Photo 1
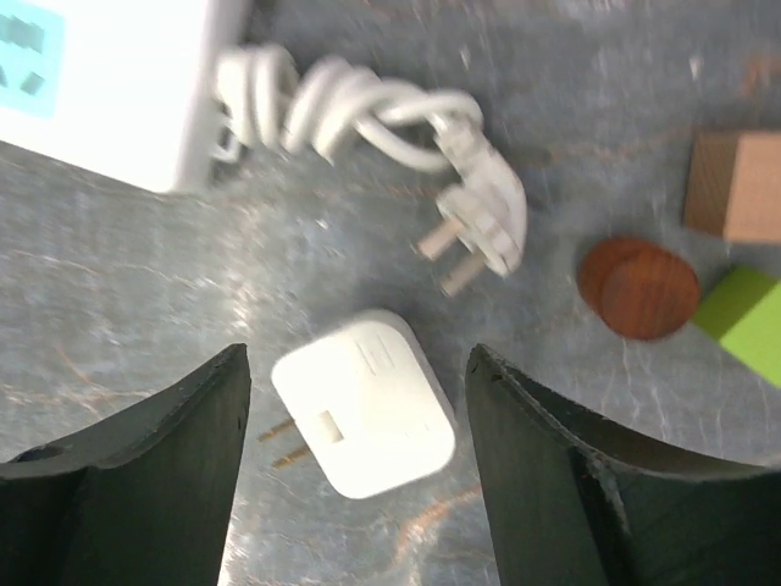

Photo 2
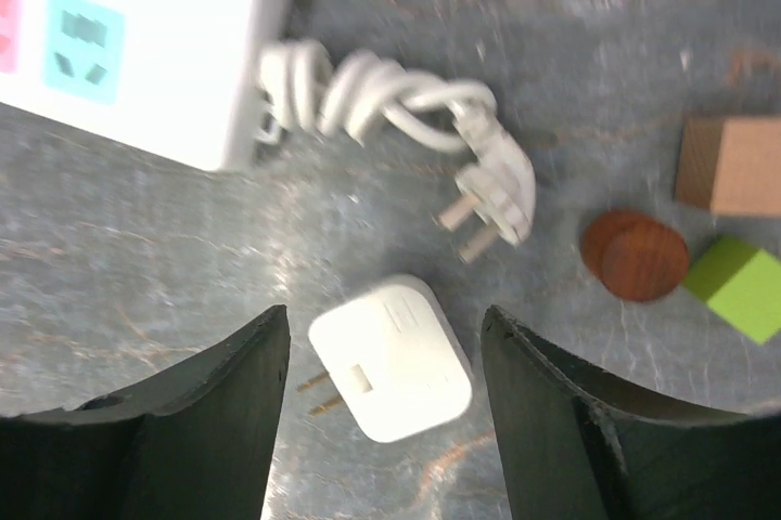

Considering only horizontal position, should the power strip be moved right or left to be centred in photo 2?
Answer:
right
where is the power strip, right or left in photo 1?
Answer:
left
